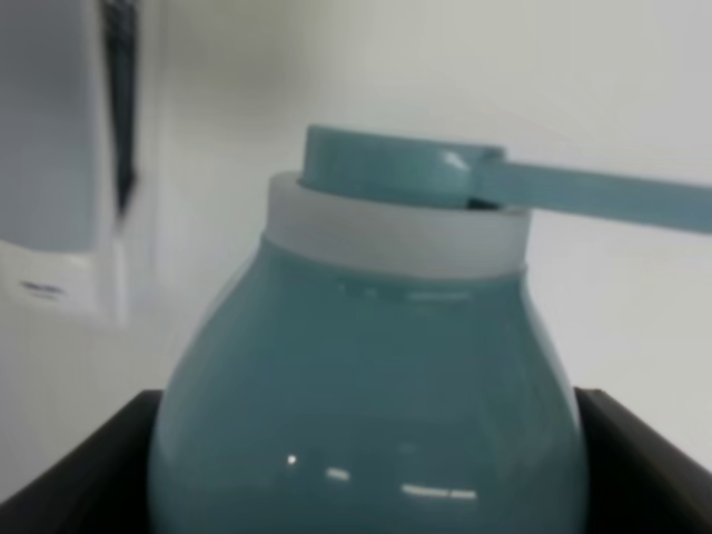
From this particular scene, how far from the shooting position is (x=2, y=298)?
1.013 ft

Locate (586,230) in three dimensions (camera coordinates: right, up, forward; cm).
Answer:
(10.1, 1.6, 30.0)

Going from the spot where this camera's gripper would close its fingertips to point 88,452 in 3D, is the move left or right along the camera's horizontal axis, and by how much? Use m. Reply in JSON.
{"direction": "left", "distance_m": 0.039}

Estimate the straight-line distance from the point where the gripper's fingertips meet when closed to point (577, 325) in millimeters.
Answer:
217

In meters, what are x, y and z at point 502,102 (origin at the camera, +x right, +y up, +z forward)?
(0.060, 0.069, 0.283)

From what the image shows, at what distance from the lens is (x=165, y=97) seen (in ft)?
0.914

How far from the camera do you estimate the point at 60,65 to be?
20.6 cm

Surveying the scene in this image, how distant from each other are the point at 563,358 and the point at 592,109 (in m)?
0.113

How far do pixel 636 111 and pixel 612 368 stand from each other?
118 millimetres

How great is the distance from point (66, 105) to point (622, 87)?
8.36 inches

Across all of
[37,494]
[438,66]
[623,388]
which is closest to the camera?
[37,494]

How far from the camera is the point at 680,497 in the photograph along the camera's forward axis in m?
0.084

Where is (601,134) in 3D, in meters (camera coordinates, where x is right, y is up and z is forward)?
(0.102, 0.056, 0.287)

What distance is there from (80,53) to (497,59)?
15.9 centimetres

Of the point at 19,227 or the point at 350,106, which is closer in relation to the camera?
the point at 19,227

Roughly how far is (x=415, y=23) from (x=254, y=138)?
8.1 centimetres

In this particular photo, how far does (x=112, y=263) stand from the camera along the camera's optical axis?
0.252m

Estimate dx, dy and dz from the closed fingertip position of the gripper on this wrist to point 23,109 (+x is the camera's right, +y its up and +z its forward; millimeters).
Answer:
(-106, 79, 93)

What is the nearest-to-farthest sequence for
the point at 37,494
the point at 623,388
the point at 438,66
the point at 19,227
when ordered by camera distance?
the point at 37,494 → the point at 19,227 → the point at 438,66 → the point at 623,388

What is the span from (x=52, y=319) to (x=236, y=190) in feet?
0.345

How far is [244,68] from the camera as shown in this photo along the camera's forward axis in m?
0.278

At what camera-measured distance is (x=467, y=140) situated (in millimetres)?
286

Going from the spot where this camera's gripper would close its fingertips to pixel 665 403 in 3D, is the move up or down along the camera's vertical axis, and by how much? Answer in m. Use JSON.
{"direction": "down", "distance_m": 0.034}

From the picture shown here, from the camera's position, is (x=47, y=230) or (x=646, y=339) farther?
(x=646, y=339)

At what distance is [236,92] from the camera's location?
28.1 centimetres

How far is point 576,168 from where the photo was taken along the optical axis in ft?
0.957
